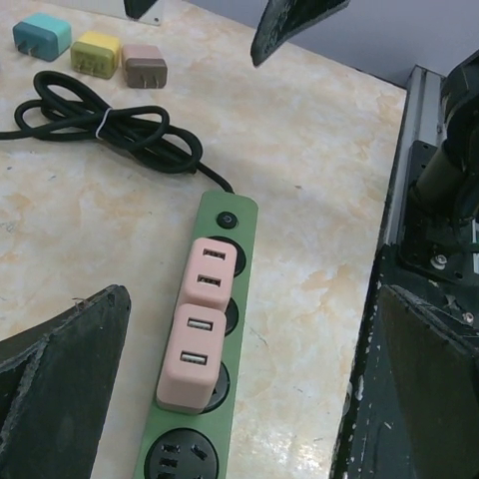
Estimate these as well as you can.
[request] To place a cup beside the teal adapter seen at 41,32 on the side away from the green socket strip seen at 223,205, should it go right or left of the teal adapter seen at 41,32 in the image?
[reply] left
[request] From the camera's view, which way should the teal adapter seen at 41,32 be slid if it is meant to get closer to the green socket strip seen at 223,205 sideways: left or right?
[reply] right
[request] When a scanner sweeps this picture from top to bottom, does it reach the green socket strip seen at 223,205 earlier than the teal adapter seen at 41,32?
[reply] no
